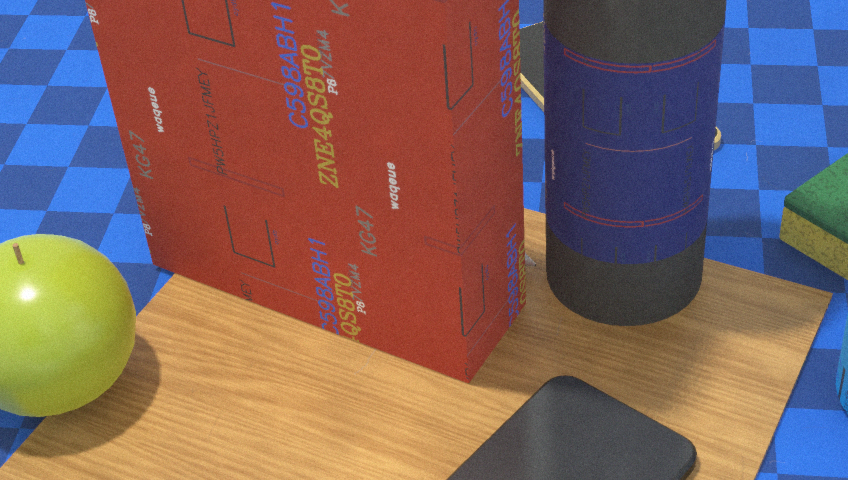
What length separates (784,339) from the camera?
0.668m

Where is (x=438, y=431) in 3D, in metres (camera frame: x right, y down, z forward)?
(0.006, 0.085, 0.640)

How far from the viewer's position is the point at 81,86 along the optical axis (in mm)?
862

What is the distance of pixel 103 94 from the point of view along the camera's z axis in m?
0.855

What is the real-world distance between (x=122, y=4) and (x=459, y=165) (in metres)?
0.165

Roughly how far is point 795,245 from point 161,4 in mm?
329

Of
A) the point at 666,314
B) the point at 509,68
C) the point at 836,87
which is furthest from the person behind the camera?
the point at 836,87

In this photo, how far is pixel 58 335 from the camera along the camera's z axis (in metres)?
0.614

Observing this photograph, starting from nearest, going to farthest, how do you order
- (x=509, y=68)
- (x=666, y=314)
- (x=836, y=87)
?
(x=509, y=68) → (x=666, y=314) → (x=836, y=87)

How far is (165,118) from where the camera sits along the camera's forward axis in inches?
25.68

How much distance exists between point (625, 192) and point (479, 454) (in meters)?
0.129

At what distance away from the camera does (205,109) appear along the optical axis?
633mm

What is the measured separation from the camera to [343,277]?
65.8cm

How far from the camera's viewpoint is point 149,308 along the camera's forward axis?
71.1cm

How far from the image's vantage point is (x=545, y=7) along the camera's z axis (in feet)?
1.973

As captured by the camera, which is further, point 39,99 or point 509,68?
point 39,99

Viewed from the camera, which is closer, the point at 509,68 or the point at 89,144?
the point at 509,68

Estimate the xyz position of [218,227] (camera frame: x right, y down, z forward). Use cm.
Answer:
(-9.7, -0.6, 68.4)

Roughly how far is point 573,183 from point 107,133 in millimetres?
313

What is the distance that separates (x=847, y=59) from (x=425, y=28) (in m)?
0.385

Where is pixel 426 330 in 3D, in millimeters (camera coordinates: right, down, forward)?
(1, 41, 651)

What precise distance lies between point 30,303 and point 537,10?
403mm

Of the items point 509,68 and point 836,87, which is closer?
point 509,68
